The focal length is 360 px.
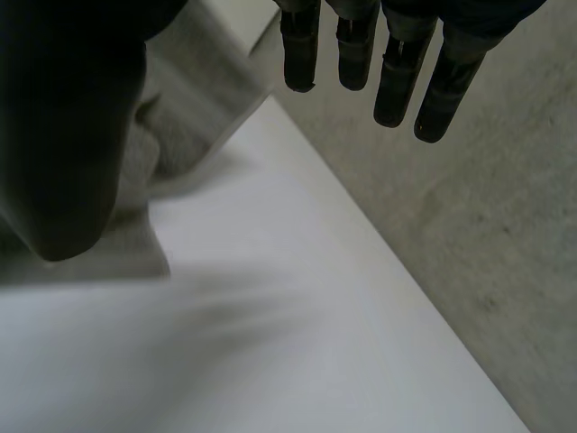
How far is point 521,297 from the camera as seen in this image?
53.9 centimetres

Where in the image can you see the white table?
[298,342]

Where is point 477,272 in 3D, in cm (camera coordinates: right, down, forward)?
(31.4, 9.7, 57.8)

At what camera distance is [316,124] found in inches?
31.05

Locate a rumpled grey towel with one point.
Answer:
(203,99)

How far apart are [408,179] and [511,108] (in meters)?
0.193

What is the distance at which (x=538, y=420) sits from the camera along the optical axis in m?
0.519

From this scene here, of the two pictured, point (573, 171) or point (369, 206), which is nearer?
point (573, 171)

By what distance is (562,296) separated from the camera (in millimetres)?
508

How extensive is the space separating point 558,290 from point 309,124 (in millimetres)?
544

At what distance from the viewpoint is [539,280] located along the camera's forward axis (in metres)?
0.525

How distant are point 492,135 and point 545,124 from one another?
0.071 metres

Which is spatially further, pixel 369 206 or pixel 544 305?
pixel 369 206

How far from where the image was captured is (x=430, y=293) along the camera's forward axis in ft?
2.034

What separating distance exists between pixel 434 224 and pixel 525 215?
5.36 inches

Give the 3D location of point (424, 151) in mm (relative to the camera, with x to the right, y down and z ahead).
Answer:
(251, -113, 640)

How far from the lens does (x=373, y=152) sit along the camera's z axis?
0.700m

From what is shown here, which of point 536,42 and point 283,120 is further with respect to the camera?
point 283,120

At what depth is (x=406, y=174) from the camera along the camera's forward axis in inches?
25.91

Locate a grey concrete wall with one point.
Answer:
(486, 234)
